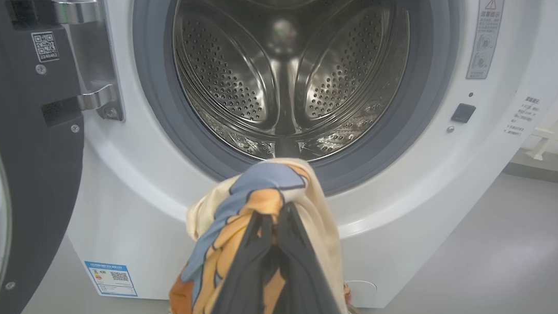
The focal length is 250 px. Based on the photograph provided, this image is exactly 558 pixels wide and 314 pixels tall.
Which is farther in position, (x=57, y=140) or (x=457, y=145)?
(x=457, y=145)

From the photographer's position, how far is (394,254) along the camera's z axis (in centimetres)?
41.8

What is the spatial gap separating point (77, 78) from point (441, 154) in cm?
40.5

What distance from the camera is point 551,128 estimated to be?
1165 mm

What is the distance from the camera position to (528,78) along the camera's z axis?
0.259 m

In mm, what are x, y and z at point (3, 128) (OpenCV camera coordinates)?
(-186, -20, 164)

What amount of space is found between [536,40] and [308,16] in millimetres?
369

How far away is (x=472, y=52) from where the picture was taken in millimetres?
261

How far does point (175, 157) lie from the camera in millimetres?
315

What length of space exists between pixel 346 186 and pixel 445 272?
1.635ft

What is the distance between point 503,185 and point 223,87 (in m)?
1.243

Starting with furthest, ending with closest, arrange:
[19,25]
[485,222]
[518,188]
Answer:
1. [518,188]
2. [485,222]
3. [19,25]

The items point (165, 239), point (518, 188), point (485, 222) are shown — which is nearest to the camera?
point (165, 239)

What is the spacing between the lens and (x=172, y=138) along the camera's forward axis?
0.300m

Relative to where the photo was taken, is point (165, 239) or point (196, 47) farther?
point (196, 47)

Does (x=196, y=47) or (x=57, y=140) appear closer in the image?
(x=57, y=140)

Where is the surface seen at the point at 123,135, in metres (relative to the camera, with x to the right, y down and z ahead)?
(-0.179, -0.025, 0.291)

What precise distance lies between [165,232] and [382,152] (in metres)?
0.318

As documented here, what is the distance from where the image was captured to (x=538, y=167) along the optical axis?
1.172 m

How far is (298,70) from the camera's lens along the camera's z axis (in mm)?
575

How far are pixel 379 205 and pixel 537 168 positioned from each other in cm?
137.0

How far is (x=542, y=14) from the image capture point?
8.82 inches

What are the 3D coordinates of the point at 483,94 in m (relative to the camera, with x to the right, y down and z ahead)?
(0.237, -0.072, 0.286)
